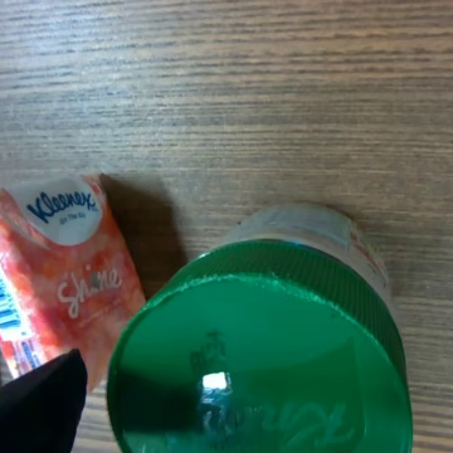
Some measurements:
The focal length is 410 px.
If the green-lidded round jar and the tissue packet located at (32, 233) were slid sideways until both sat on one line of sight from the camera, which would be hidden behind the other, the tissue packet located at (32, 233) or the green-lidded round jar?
the tissue packet
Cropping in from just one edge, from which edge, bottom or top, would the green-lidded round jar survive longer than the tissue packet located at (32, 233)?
top
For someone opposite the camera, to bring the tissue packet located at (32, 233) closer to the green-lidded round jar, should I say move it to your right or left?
left
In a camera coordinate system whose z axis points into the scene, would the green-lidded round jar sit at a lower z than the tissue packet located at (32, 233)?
yes
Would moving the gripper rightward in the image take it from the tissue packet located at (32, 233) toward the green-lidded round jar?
yes
